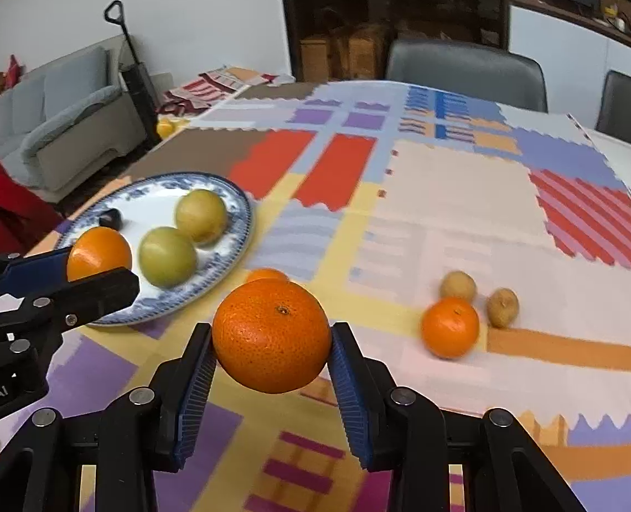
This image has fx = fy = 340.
**From where this photo was taken, how far away is the surface at (378, 132)?**
46.1cm

**Length of the straight line joining the sofa near (56, 125) and the surface at (335, 423)?**
189.7cm

**Estimate the camera's range to the surface at (208, 72).**
149.9cm

**how far is the surface at (208, 72) from the plate near (236, 241) in real life**
159.4cm

**Report the depth value at the plate near (236, 241).**
28.6cm

**How far does the camera sit from the sofa near (56, 125)?**
129.3cm

